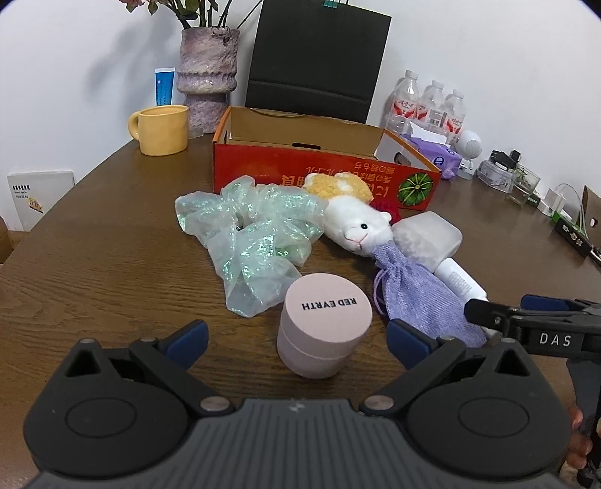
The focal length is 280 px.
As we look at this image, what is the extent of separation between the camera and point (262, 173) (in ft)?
1.128

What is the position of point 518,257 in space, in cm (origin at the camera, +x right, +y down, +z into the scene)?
(38.6, 0.8, 38.0)

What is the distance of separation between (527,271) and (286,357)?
0.430 meters

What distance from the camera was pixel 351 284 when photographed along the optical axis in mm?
188

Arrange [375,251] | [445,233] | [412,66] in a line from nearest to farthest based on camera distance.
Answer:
[375,251] < [445,233] < [412,66]

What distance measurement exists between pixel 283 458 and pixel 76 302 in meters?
0.240

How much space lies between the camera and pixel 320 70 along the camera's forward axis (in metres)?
0.472

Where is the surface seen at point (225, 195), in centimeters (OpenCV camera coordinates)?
(-7.1, -5.6, 26.3)

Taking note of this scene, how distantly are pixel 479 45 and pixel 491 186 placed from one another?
424 millimetres

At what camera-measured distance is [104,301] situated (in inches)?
7.73

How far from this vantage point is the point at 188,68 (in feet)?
1.462

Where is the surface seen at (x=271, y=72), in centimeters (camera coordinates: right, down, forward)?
(-5.3, -35.7, 47.1)

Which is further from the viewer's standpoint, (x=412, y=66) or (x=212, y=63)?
(x=412, y=66)

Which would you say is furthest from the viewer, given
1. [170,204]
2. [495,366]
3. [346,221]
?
[170,204]

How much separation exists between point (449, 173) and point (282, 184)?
450mm

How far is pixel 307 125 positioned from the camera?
52.4 centimetres

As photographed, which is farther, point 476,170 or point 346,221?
point 476,170

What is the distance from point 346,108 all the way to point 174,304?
50.3 centimetres

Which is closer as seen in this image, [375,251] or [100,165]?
[375,251]

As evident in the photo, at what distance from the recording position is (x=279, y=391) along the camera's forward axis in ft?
0.563

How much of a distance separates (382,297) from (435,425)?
206 mm

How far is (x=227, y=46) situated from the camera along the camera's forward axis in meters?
0.441

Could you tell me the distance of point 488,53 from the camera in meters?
0.494
